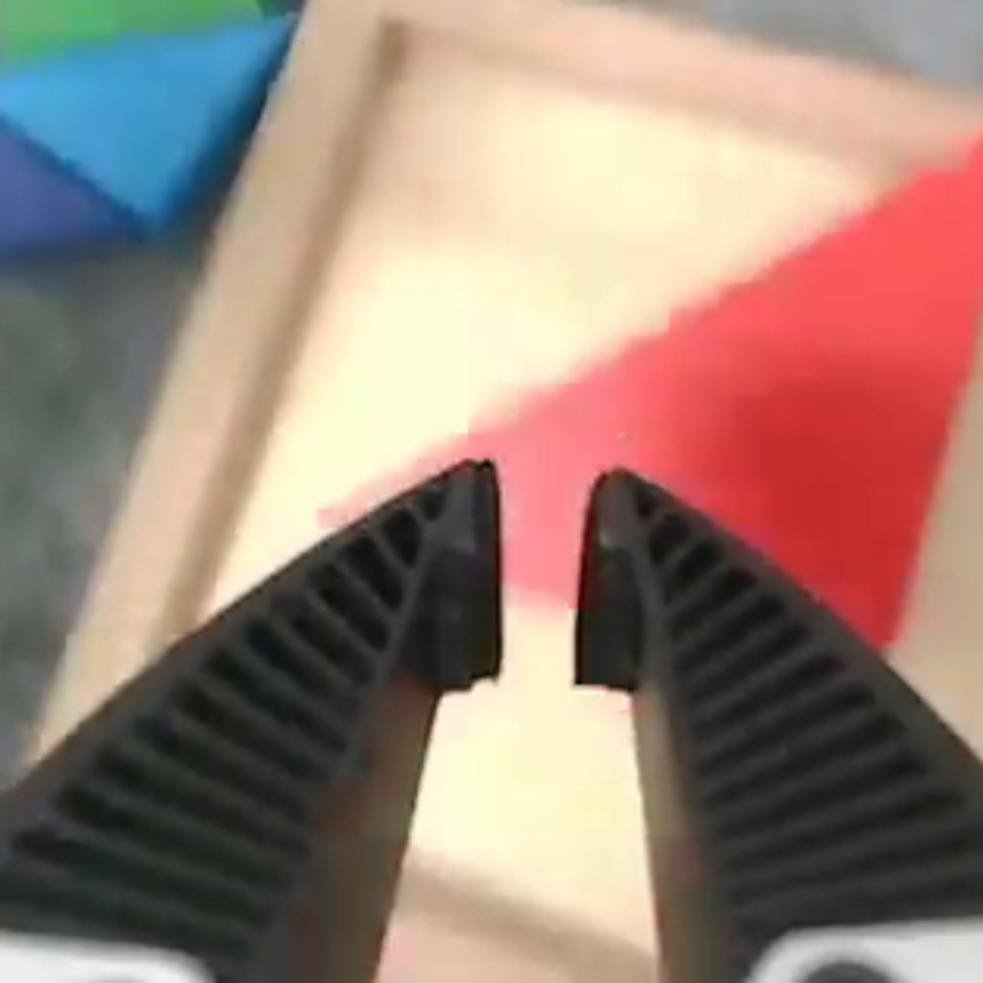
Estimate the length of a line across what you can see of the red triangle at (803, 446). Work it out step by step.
True span ≈ 4.2 cm
Edges: (720, 297), (900, 617)
Span in pixels = √((900 − 720)² + (617 − 297)²) = 367 px
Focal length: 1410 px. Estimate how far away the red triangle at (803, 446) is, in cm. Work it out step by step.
Distance = focal length × true span ÷ span in pixels = 1410 × 4.2 ÷ 367 = 16.1 cm
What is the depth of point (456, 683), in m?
0.115
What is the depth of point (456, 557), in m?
0.110
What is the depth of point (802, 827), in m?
0.084
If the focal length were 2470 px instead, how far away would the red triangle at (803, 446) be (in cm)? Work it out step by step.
Distance = focal length × true span ÷ span in pixels = 2470 × 4.2 ÷ 367 = 28.3 cm
